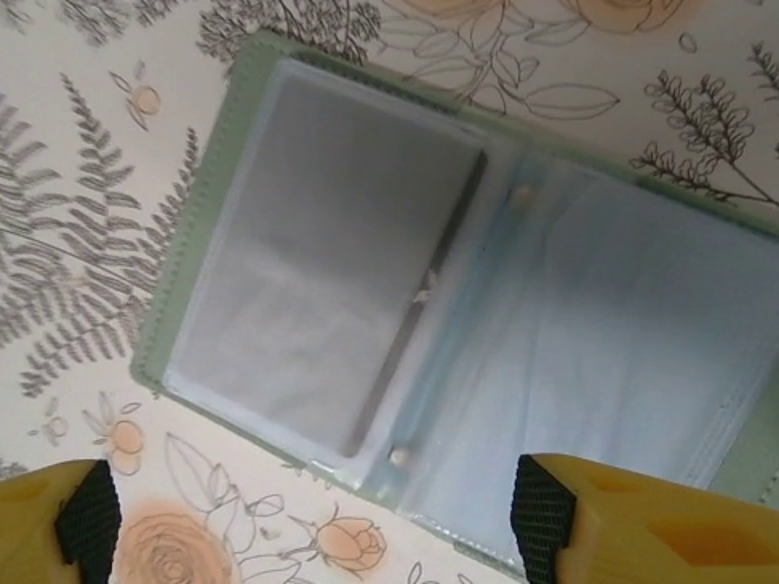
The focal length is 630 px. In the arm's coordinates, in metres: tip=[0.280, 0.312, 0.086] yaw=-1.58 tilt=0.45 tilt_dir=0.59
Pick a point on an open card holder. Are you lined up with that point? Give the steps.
Open card holder: at (432, 296)
Where the gripper would land: (383, 368)
Offset right in the image: about 0.012 m
Offset up in the image: about 0.019 m
Image right, in the arm's axes = (cos(yaw), sin(yaw)) = (cos(-1.58), sin(-1.58)) = (-0.009, -1.000)
Image up, in the arm's axes = (-sin(yaw), cos(yaw)) = (1.000, -0.009)
Move = offset right * image right + offset up * image up = 0.012 * (-0.009, -1.000) + 0.019 * (1.000, -0.009) = (0.019, -0.012) m
Goal = tip + move = (0.280, 0.312) + (0.019, -0.012) = (0.299, 0.300) m
Distance to move = sqrt(0.019^2 + (-0.012)^2) = 0.022 m
Lined up (within 0.02 m)? 0.022 >= 0.02, so no
